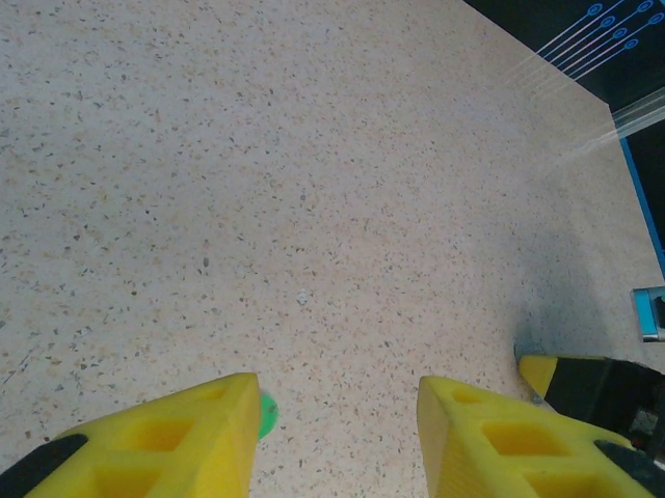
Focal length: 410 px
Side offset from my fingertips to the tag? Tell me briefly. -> Estimate: 3.8 cm left.
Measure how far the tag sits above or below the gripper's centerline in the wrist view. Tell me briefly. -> A correction of 10.7 cm down.
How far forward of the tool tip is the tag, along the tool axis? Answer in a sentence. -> I'd say 8.7 cm.
